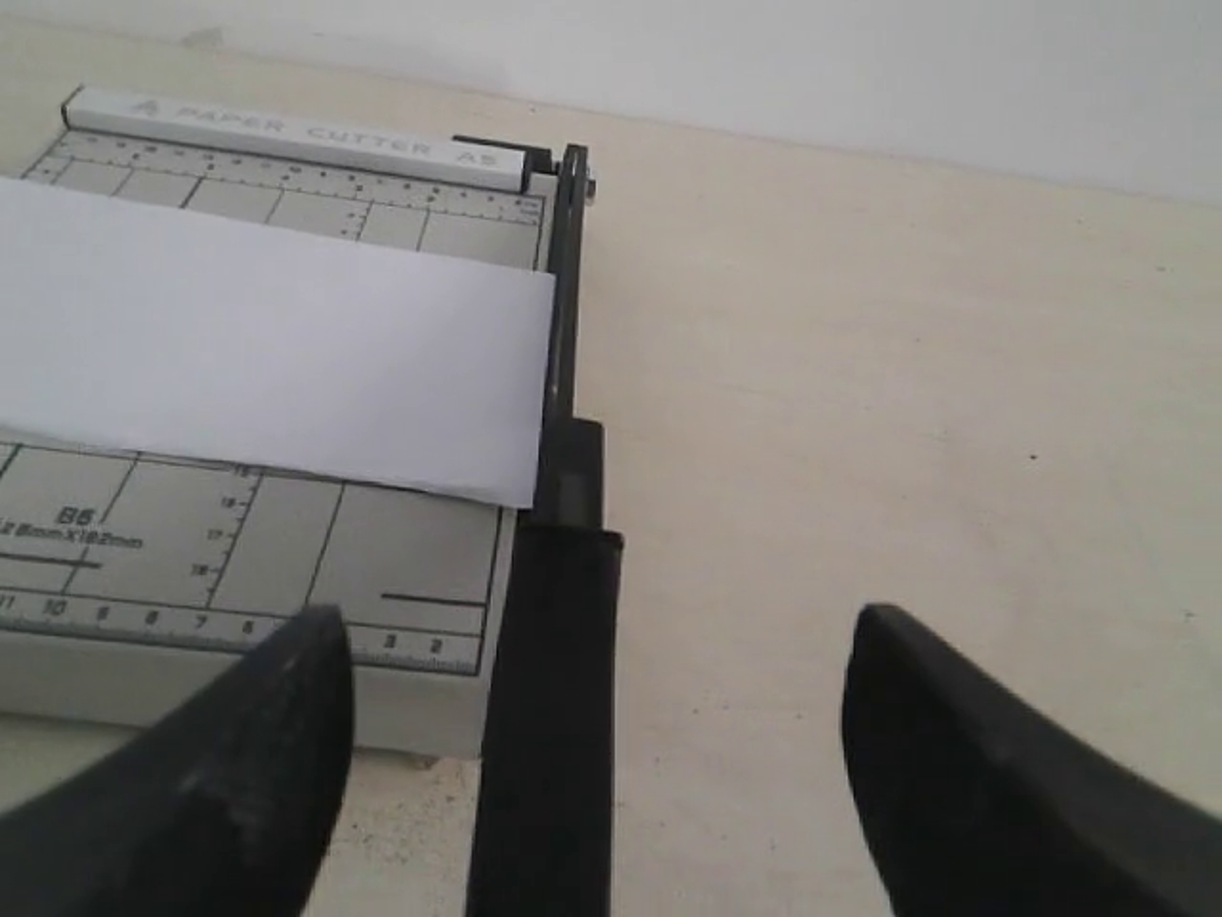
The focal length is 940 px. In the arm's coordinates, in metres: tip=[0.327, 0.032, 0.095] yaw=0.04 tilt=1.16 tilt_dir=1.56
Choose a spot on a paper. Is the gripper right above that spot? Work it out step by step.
Paper: at (176, 333)
Where the gripper would land: (567, 822)
Error right in the image ~ -0.111 m
Error up in the image ~ 0.146 m
Image right, in the arm's axes = (cos(yaw), sin(yaw)) = (cos(0.04), sin(0.04)) = (0.999, 0.040)
Image up, in the arm's axes = (-sin(yaw), cos(yaw)) = (-0.040, 0.999)
Move = error right * image right + error up * image up = -0.111 * (0.999, 0.040) + 0.146 * (-0.040, 0.999) = (-0.117, 0.141) m
Goal = tip + move = (0.327, 0.032) + (-0.117, 0.141) = (0.210, 0.173) m
Distance to move = sqrt((-0.117)**2 + 0.141**2) = 0.183 m
Lined up (within 0.02 m)? 0.183 >= 0.02, so no
